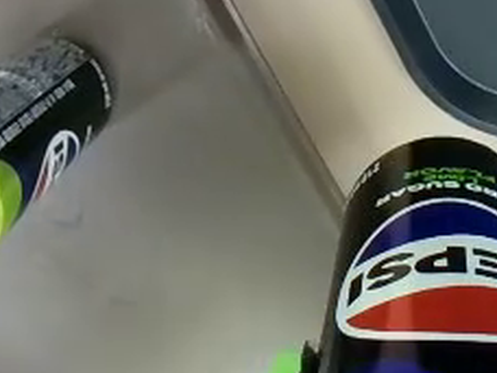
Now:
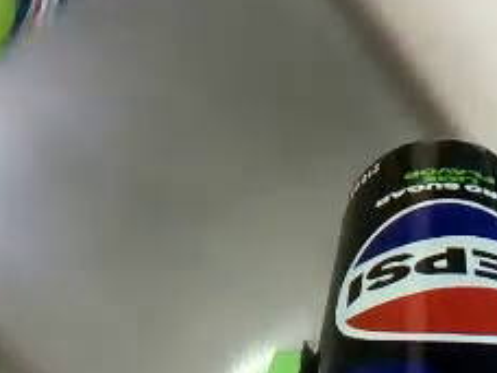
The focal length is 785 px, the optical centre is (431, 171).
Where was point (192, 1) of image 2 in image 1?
[185, 153]
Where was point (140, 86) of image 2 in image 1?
[135, 215]
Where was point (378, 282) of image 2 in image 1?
on the gripper
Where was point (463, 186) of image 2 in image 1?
on the gripper
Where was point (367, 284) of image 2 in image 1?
on the gripper
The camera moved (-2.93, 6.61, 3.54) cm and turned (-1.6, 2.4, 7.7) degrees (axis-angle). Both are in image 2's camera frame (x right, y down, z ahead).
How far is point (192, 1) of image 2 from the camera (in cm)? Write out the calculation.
Match in image 1: (185, 153)
Lens distortion: too large to triangulate
Depth ~ 30.0 cm
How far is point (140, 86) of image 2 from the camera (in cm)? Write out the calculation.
Match in image 1: (135, 215)
Lens distortion: too large to triangulate
Depth ~ 31.3 cm
